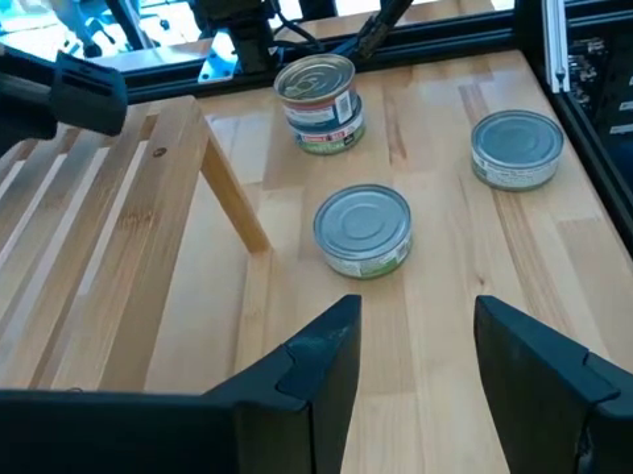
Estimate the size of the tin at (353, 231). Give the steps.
Actual span: about 8.2 cm
Edge pixels: (315, 234), (410, 229)
Span in the image = sqrt((410 - 315)^2 + (234 - 229)^2) = 95 px
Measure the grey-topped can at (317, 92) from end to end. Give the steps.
Actual span: about 7.9 cm
Edge pixels: (278, 96), (355, 89)
Span in the image = sqrt((355 - 278)^2 + (96 - 89)^2) = 77 px
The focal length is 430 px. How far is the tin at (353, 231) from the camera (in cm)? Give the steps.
Depth = focal length * actual span / span in the image = 430 * 8.2 / 95 = 37.1 cm
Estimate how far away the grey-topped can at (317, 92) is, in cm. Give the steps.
Depth = focal length * actual span / span in the image = 430 * 7.9 / 77 = 44.1 cm
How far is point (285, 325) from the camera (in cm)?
35.3
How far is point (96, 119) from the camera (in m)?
0.22
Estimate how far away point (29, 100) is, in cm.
21.2
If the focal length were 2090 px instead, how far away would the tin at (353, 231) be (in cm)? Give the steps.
Depth = focal length * actual span / span in the image = 2090 * 8.2 / 95 = 180.4 cm
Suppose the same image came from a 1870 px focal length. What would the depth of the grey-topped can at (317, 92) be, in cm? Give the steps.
Depth = focal length * actual span / span in the image = 1870 * 7.9 / 77 = 191.9 cm
